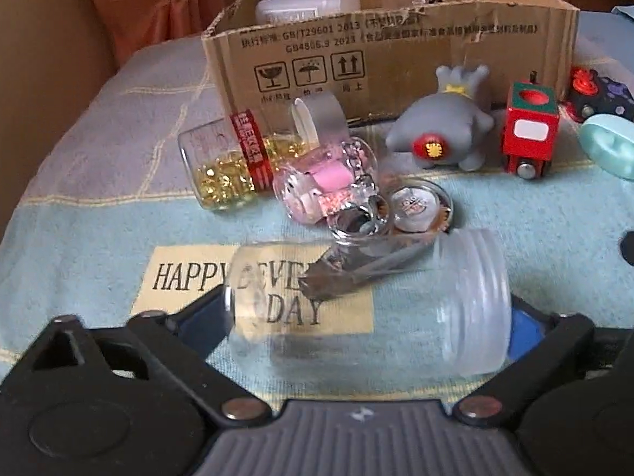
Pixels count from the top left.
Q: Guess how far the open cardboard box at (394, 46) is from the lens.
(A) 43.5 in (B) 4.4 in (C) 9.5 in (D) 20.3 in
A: C
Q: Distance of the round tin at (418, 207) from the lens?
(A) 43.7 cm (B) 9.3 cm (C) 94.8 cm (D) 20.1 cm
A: D
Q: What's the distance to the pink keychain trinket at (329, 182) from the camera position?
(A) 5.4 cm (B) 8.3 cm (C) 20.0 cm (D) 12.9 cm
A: C
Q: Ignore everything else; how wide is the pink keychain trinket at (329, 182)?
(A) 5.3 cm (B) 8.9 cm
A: A
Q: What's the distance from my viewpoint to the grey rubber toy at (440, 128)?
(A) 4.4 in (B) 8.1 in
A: B
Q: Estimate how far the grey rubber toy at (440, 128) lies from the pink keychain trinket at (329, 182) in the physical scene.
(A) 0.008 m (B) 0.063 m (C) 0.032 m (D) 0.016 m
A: B
